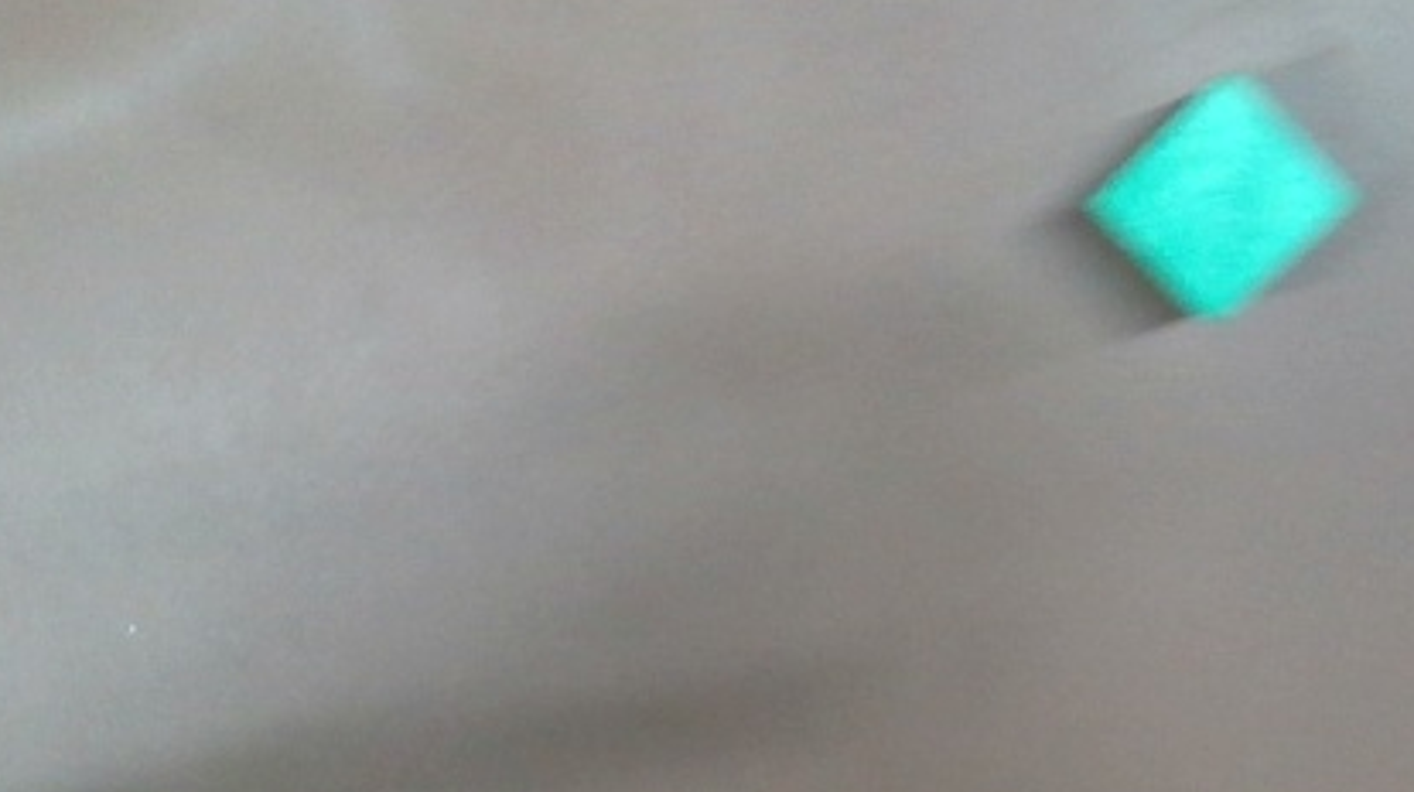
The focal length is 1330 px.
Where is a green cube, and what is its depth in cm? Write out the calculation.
Location: (1217, 206)
Endpoints: (1147, 272), (1299, 130)
Size in pixels = sqrt((1299 - 1147)^2 + (272 - 130)^2) = 208 px
Real size: about 5.5 cm
Distance = focal length * real size / size in pixels = 1330 * 5.5 / 208 = 35.2 cm
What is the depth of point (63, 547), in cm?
50.1
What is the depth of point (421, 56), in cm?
43.3
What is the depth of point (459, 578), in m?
0.48
